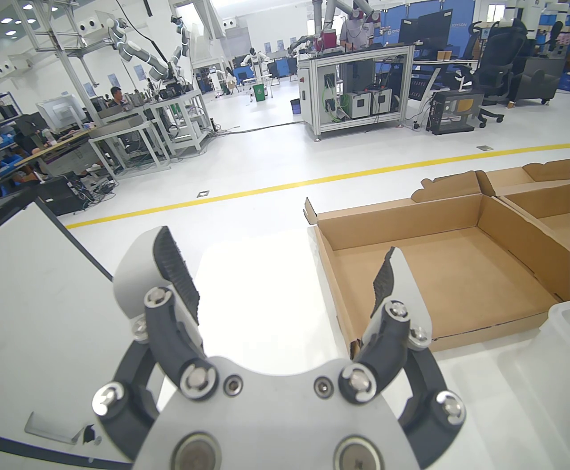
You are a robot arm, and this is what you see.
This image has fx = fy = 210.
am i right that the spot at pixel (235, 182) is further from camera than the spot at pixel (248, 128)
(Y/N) N
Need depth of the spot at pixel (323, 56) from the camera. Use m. 2.38 m
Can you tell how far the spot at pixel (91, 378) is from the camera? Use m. 0.43 m
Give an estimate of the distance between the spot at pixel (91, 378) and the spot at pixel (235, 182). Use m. 2.14 m
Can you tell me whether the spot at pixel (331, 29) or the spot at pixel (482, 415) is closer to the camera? the spot at pixel (482, 415)
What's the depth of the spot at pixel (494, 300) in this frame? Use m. 0.28 m
